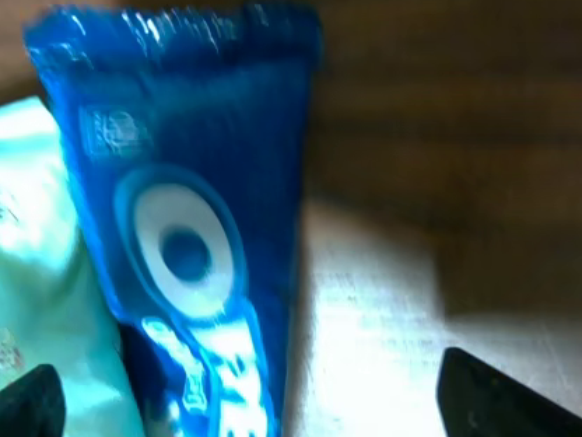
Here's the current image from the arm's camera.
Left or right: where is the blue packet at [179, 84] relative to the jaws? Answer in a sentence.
Relative to my fingers, the blue packet at [179, 84] is on my left.
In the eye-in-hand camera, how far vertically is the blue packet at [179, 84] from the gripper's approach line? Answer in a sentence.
The up/down move of the end effector in its own frame that lines it up with the blue packet at [179, 84] is 6.1 cm up.
